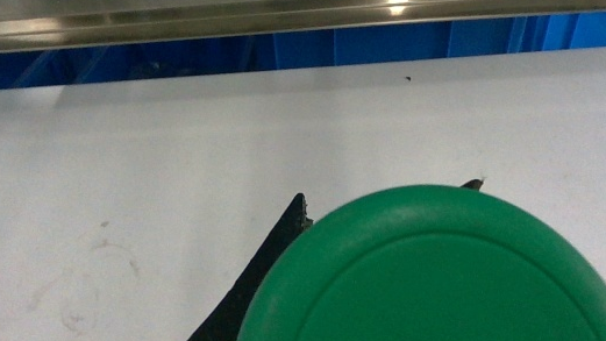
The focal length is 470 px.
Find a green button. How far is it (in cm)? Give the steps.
Pixel: (444, 293)
Edges: (264, 279), (601, 279)
Size in the image = 601 - 264 = 337 px
Actual size ~ 5.6 cm
Distance = focal length * actual size / size in the image = 470 * 5.6 / 337 = 7.8 cm
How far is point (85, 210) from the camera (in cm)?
39.3
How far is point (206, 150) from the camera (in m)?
0.426
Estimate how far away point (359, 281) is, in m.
0.075
